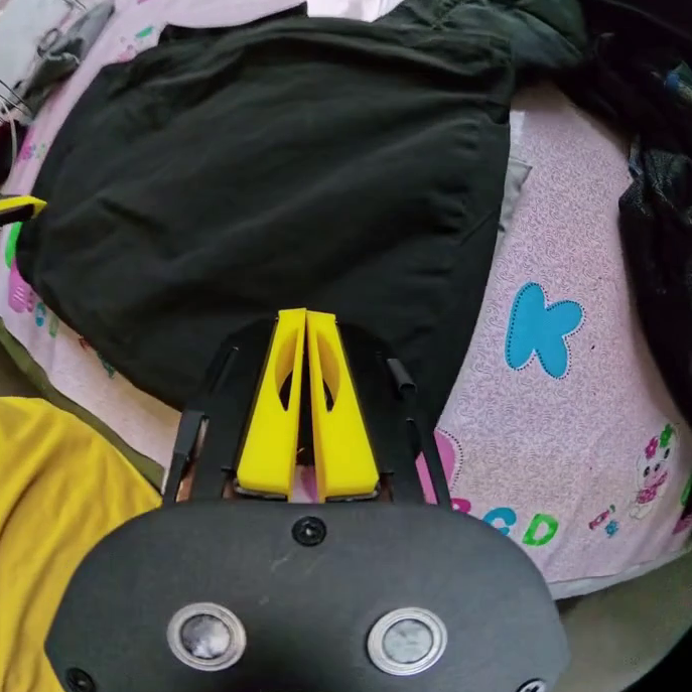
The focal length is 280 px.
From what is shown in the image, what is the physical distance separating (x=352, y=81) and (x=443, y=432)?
0.37 m

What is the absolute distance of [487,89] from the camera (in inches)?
7.84

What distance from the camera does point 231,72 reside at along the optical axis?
21.5 cm

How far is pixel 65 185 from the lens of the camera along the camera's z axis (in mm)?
256

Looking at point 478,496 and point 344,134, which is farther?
point 478,496

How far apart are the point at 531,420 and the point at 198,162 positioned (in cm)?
47.7

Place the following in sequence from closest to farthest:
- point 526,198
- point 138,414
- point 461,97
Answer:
point 461,97 < point 526,198 < point 138,414

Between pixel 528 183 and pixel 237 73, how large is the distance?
363 millimetres

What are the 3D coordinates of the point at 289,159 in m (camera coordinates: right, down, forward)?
(-0.050, -0.178, 0.228)

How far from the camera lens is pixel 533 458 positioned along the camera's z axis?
0.927 feet

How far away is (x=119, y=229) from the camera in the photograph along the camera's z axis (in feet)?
0.86

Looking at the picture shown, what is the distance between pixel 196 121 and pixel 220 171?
10.1cm

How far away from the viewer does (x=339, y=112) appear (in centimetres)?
21.1

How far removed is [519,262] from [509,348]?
86 mm

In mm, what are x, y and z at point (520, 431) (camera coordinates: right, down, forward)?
(195, 98, 280)

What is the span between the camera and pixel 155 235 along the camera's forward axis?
0.26m

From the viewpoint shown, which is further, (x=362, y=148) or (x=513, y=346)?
(x=513, y=346)

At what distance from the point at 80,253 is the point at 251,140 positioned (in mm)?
292

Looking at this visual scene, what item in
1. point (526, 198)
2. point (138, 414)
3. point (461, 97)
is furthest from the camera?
point (138, 414)

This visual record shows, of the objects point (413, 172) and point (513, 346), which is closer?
point (413, 172)

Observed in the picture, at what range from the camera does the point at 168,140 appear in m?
0.25

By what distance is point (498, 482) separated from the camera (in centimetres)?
28.8

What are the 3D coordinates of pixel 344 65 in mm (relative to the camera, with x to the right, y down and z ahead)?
(12, -287, 201)
